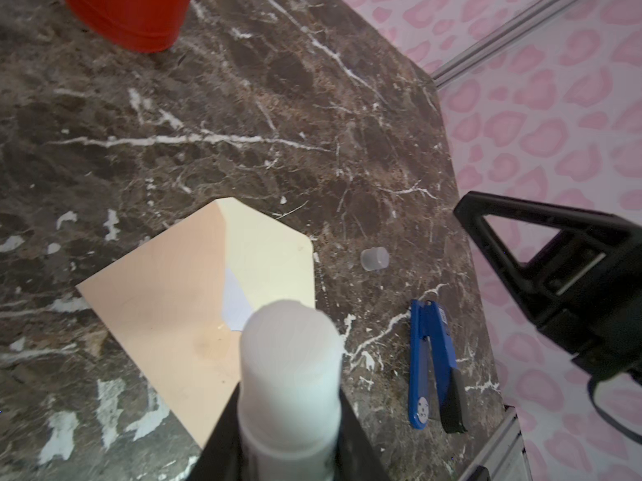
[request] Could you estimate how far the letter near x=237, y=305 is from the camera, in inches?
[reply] 8.9
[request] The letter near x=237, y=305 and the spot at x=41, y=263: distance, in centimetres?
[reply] 13.0
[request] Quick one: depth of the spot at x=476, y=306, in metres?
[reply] 0.605
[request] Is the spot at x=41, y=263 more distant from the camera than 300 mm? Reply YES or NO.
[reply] NO
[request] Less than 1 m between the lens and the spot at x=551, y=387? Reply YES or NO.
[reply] YES
